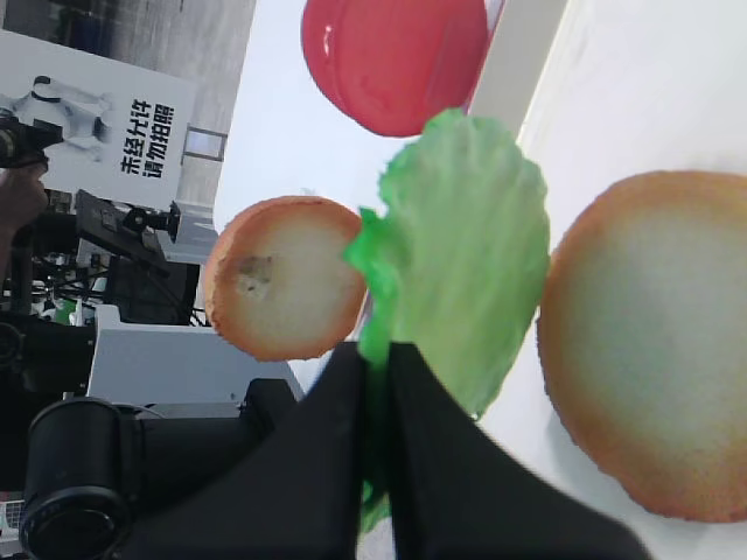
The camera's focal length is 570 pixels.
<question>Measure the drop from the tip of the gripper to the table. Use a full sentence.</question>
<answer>The tool tip's height over the table is 111mm.</answer>
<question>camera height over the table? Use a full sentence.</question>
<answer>The lens's height over the table is 175mm.</answer>
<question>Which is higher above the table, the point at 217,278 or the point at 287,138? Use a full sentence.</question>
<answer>Of the point at 217,278 and the point at 287,138, the point at 217,278 is higher.</answer>
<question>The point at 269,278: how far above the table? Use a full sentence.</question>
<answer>The point at 269,278 is 71mm above the table.</answer>
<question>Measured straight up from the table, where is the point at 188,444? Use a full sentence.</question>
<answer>The point at 188,444 is 65mm above the table.</answer>
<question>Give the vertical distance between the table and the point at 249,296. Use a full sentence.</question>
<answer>Measured up from the table, the point at 249,296 is at 80mm.</answer>
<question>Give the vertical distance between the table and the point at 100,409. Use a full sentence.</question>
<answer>Relative to the table, the height of the point at 100,409 is 121mm.</answer>
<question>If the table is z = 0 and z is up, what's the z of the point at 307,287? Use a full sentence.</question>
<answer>Measured up from the table, the point at 307,287 is at 49mm.</answer>
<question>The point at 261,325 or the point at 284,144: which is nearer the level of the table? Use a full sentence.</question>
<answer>The one that's lower is the point at 284,144.</answer>
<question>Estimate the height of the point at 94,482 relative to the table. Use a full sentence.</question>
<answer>Measured up from the table, the point at 94,482 is at 126mm.</answer>
